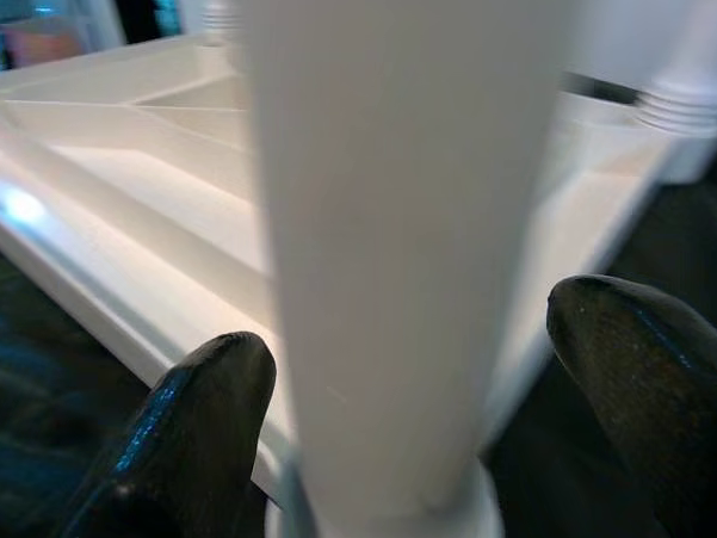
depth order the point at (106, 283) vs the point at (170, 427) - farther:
the point at (106, 283)
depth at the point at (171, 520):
2.4 inches
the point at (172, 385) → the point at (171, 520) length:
0.8 inches
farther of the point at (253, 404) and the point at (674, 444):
the point at (253, 404)
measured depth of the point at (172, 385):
2.9 inches
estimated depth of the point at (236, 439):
3.3 inches
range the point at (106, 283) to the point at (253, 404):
4.4 inches
